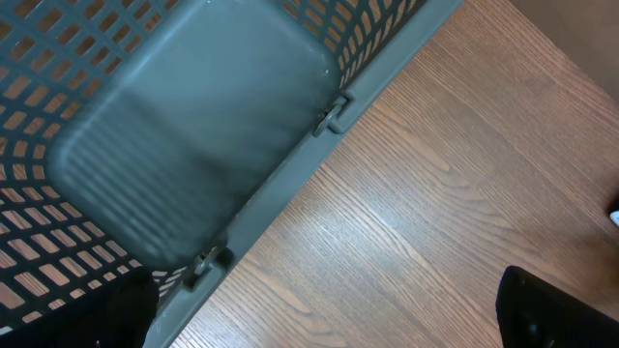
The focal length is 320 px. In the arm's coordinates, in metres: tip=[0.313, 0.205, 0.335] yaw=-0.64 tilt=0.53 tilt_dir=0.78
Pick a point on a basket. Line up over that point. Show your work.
Basket: pixel (194, 145)
Going straight down, the gripper lands at: (289, 216)
Offset right in the picture ≈ -0.130 m
Offset up in the picture ≈ 0.096 m
Picture right, in the arm's axes = (cos(yaw), sin(yaw)) = (cos(-0.64), sin(-0.64)) = (0.802, -0.597)
Picture up, in the arm's axes = (-sin(yaw), cos(yaw)) = (0.597, 0.802)
Move = offset right * picture right + offset up * picture up = -0.130 * (0.802, -0.597) + 0.096 * (0.597, 0.802) = (-0.047, 0.155) m
Target = tip + move = (0.313, 0.205) + (-0.047, 0.155) = (0.266, 0.360) m
Distance to move = sqrt((-0.047)^2 + 0.155^2) = 0.162 m
Lined up before moving (within 0.02 m)? 0.162 >= 0.02, so no
